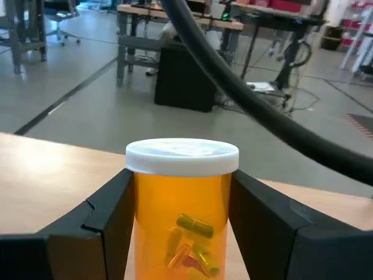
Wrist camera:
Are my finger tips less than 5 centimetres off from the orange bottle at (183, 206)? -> yep
